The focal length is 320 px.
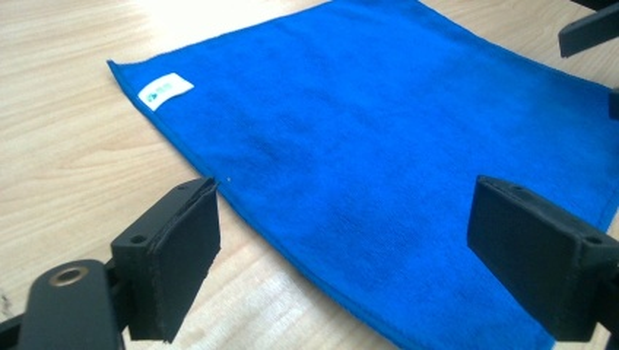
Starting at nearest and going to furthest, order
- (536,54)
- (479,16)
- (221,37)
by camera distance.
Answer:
(221,37)
(536,54)
(479,16)

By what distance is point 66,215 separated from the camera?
0.525 ft

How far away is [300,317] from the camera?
0.471 feet

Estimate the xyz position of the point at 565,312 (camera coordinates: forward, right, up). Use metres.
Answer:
(0.065, 0.053, -0.029)

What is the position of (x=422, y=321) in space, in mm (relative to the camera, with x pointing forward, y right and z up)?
(148, 53, -69)

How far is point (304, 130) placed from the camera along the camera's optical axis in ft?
0.70

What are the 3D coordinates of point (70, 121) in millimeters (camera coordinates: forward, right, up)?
(197, -150, 34)

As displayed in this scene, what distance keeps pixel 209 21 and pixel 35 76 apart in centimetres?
14.1

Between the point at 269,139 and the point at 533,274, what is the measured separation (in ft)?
0.53

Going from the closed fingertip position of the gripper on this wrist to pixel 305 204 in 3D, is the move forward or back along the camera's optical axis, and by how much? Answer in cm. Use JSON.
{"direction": "forward", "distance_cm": 6.5}

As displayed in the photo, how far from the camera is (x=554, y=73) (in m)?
0.29

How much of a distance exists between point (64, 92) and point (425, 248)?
25.1 cm

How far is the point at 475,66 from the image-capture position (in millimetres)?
290

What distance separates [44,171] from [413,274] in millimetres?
207

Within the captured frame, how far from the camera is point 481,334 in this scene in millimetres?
146

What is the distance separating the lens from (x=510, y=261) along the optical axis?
0.08m

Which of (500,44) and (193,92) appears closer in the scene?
(193,92)

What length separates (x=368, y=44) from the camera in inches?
11.49

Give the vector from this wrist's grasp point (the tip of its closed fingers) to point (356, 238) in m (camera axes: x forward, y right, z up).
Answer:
(0.055, 0.015, -0.026)

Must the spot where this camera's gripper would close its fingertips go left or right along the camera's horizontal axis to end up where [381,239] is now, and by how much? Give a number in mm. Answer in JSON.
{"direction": "right", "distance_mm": 29}

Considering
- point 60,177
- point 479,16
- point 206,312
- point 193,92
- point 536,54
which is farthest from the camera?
point 479,16

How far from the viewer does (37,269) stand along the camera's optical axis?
0.469 ft

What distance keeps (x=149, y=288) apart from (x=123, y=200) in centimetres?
12.4

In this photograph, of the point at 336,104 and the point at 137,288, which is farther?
the point at 336,104

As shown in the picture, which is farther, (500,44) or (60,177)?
(500,44)

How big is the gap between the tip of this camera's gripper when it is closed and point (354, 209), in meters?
0.07

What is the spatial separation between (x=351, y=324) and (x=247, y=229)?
2.71 inches
